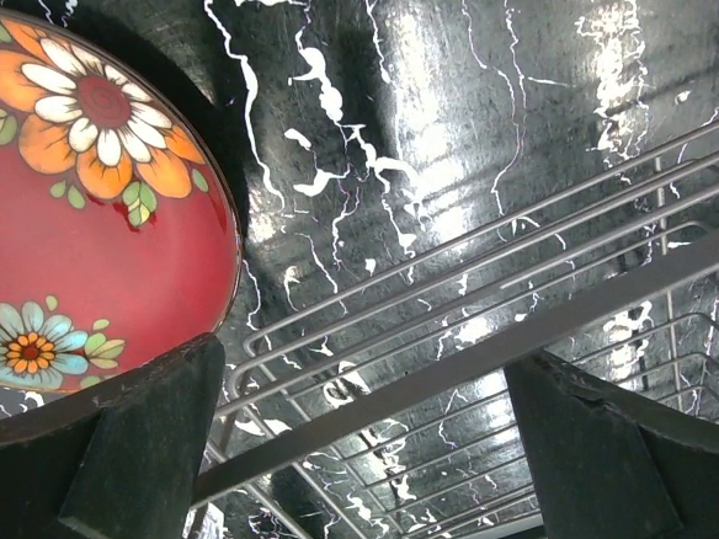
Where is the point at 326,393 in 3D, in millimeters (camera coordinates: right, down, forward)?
(-18, 70, 270)

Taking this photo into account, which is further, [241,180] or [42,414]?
[241,180]

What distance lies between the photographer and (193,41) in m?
0.174

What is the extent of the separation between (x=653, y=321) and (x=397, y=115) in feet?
0.641

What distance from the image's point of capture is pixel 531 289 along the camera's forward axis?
0.246m

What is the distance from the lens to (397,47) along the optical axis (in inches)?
7.18

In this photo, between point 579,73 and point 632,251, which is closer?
point 579,73

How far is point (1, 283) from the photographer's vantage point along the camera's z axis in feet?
0.676

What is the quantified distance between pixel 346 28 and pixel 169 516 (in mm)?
165

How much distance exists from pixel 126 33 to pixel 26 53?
31mm

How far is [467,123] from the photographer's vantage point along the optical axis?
0.656ft

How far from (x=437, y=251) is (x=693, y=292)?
0.510 ft

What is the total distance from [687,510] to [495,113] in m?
0.168

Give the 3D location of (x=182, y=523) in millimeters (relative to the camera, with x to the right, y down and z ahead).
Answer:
(-43, 62, 115)

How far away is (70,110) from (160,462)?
5.32 inches

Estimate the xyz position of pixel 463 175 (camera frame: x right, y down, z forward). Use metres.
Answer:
(0.046, -0.041, 0.211)

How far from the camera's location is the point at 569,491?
0.100 metres

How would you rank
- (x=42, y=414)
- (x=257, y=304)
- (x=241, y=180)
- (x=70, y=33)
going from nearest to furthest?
(x=42, y=414)
(x=70, y=33)
(x=241, y=180)
(x=257, y=304)

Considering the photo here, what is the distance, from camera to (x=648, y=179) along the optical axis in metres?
0.218

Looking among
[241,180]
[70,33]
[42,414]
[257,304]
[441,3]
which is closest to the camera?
[42,414]

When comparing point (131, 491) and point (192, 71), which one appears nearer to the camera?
point (131, 491)

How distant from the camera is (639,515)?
7.5cm

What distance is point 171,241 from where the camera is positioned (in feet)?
0.668
